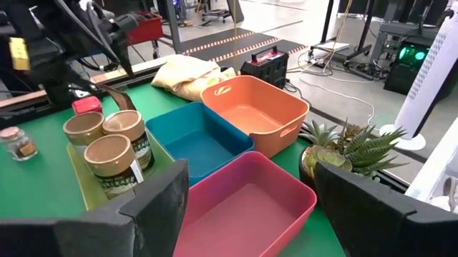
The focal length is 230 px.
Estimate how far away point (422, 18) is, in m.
2.482
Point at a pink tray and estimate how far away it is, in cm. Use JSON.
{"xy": [252, 203], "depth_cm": 36.3}
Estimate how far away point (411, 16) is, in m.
2.639
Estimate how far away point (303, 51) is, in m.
3.488
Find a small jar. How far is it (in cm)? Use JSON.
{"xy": [19, 145], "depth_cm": 44.6}
